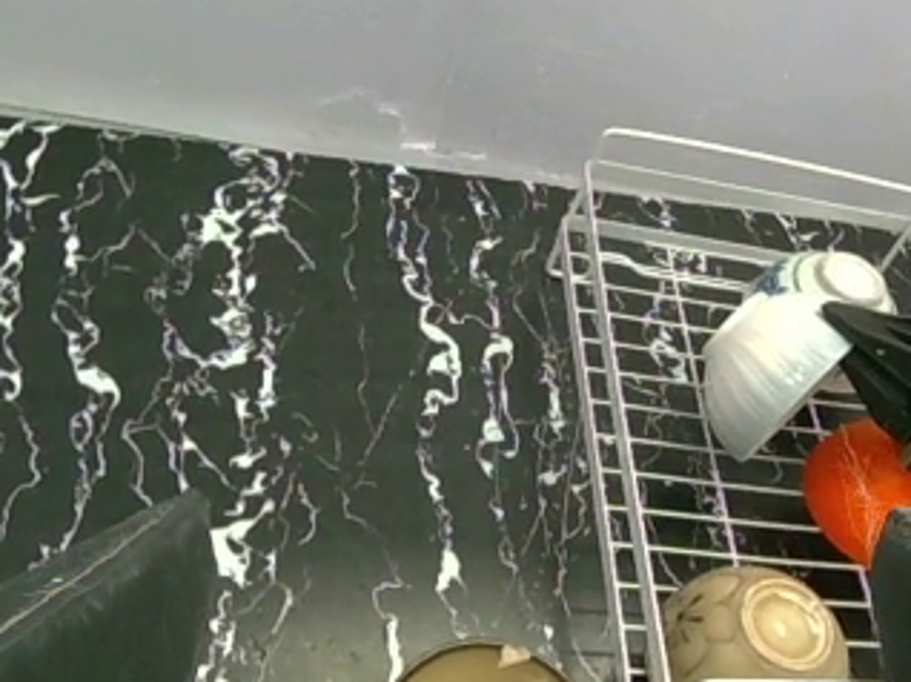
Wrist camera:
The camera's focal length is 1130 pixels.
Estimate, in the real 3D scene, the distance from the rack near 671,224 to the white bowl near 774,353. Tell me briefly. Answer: Around 0.292m, point to point.
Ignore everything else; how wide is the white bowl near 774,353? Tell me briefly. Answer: Close to 0.101m.
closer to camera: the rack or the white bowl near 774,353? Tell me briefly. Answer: The white bowl is in front.
